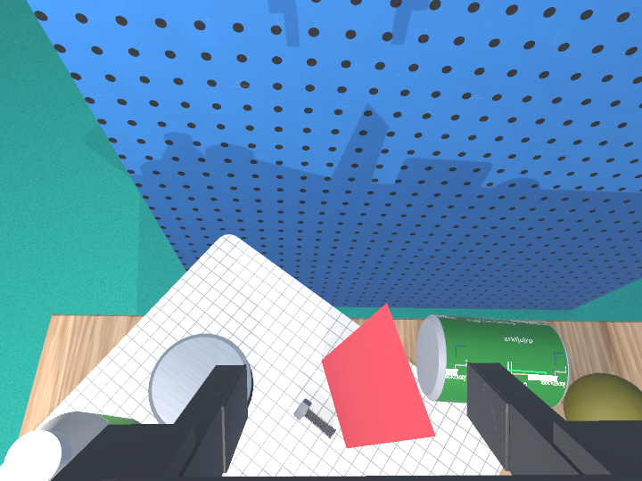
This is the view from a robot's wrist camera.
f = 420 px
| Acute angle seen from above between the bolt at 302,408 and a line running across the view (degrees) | 37 |
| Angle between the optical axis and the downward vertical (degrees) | 26 |
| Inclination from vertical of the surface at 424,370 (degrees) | 0 |
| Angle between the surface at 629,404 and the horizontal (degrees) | 9 |
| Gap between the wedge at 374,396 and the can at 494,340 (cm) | 4.5 |
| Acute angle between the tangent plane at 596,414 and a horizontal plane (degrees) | 51 |
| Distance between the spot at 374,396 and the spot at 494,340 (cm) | 11.9 |
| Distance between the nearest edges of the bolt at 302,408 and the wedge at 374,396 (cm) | 0.6 |
